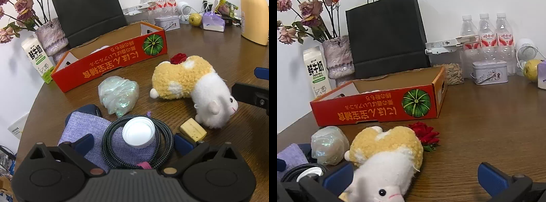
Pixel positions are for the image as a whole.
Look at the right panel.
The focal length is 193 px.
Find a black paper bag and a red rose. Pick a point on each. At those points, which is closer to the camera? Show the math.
Black paper bag: at (387, 34), depth ≈ 57.3 cm
Red rose: at (424, 135), depth ≈ 28.2 cm
Comparison: 28.2 < 57.3
Answer: red rose
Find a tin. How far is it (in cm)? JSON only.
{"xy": [489, 72], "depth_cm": 53.9}
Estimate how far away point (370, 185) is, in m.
0.169
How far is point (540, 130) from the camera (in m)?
0.265
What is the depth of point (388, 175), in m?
0.176
